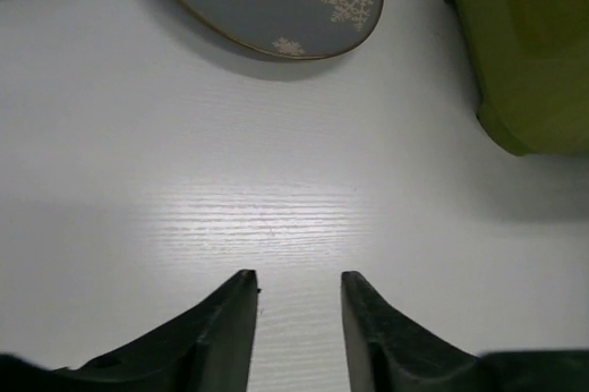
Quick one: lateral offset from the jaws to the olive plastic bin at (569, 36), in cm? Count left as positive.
-19.9
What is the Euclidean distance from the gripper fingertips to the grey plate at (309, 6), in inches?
11.9
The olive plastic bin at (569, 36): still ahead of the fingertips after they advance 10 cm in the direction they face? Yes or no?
yes
